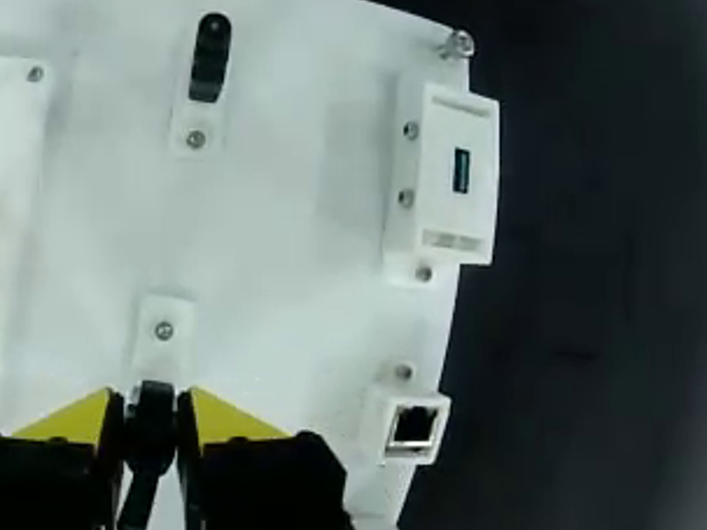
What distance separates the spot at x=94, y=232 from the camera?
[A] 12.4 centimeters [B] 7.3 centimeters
A
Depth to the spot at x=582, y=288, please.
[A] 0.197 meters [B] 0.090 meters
A
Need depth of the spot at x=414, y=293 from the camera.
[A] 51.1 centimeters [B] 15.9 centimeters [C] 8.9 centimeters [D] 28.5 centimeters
B
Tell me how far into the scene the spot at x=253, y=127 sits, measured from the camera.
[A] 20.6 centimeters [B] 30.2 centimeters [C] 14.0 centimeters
C
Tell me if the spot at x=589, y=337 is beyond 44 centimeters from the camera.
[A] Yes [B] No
B
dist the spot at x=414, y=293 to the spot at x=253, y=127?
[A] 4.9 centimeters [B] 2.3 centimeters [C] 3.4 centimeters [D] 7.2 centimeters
D
